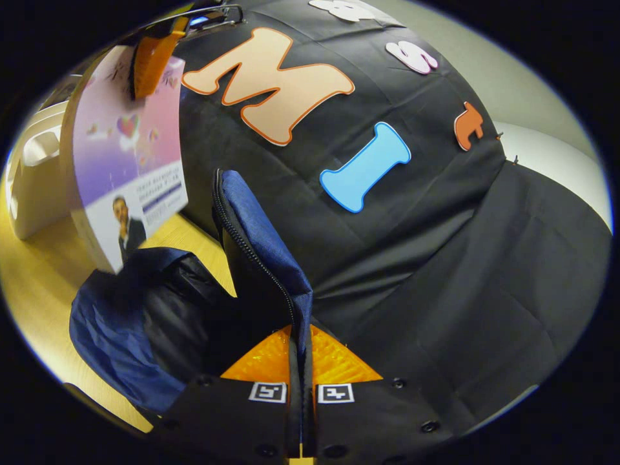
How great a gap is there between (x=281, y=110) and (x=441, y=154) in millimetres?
540

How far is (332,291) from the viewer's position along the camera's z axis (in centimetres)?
73.8

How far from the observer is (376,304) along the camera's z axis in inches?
31.19

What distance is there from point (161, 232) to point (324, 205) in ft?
1.451

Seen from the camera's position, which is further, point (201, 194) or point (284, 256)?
point (201, 194)

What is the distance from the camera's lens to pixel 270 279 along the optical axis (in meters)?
0.117

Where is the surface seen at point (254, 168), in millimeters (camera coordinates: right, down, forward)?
(-143, -190, 505)

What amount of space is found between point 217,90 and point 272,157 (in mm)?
271

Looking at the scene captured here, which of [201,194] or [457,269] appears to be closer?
[201,194]

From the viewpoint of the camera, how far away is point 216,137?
445mm

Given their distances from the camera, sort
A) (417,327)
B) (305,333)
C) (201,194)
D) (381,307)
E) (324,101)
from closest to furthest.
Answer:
(305,333) → (324,101) → (201,194) → (417,327) → (381,307)

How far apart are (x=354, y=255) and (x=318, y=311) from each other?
0.325 m

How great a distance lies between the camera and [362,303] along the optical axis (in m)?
0.790

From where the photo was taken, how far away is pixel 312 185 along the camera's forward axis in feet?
1.793

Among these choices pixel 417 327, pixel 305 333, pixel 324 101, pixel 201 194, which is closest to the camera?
pixel 305 333

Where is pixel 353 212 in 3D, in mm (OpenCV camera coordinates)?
(129, -66, 601)

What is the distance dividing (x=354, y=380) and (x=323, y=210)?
53.7cm

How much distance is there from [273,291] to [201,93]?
0.575 m

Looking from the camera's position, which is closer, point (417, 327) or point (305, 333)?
point (305, 333)

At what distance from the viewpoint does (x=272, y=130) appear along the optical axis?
0.460 m

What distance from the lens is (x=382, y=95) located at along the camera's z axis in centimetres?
43.2

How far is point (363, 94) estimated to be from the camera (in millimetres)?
428

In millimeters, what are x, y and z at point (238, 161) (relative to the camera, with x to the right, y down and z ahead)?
(-185, -211, 489)
